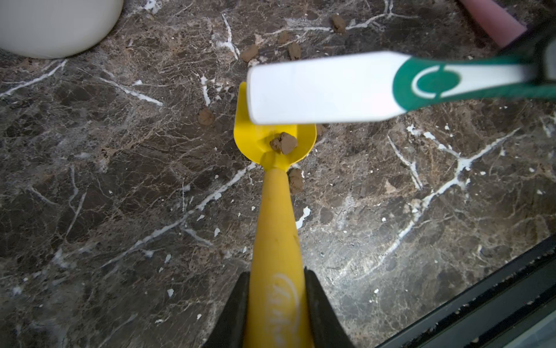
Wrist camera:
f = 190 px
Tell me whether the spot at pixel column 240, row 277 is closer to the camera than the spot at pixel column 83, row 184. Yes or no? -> Yes.
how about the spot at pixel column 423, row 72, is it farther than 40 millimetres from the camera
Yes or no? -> Yes.
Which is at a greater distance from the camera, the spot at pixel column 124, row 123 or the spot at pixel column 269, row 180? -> I think the spot at pixel column 124, row 123.
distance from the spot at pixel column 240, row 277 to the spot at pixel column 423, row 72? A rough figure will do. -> I get 122 millimetres.
